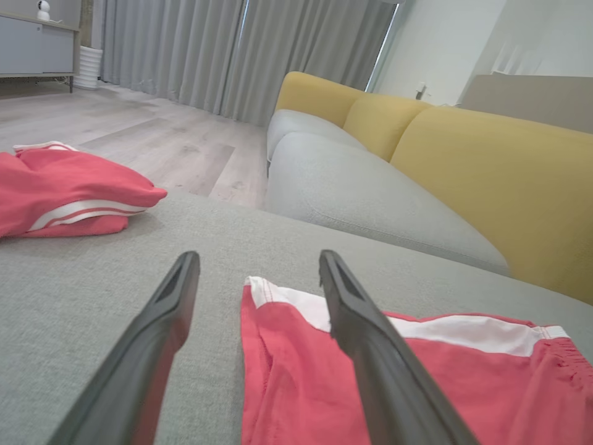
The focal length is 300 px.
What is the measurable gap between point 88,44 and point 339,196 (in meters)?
3.19

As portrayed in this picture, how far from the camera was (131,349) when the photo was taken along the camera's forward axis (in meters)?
0.06

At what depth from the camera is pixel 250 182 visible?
173.7 centimetres

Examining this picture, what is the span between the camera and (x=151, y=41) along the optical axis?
321.9cm

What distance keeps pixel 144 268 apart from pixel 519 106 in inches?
65.90

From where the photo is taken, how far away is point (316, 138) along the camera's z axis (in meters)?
1.47

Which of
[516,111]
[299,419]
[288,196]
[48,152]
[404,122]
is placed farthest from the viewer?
[404,122]

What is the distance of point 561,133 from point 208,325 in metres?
1.07

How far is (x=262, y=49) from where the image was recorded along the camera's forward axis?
11.030ft

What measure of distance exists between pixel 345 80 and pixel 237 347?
3.82m

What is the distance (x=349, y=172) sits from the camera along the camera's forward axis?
975mm

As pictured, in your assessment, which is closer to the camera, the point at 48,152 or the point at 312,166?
the point at 48,152

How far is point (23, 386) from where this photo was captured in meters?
0.15

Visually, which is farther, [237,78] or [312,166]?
[237,78]

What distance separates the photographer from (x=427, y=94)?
2.23m

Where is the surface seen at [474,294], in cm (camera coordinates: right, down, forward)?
(23.5, 9.6, 42.4)

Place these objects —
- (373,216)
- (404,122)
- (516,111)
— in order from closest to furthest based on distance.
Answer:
(373,216), (516,111), (404,122)

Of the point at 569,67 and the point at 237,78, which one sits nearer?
the point at 569,67

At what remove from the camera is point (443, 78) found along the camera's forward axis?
81.72 inches

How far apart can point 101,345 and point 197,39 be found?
3846 millimetres

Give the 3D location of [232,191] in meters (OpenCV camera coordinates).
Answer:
(-0.327, -0.160, 1.530)

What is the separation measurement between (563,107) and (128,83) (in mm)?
3850

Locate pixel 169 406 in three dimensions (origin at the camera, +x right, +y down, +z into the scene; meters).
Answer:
(-0.075, 0.110, 0.166)
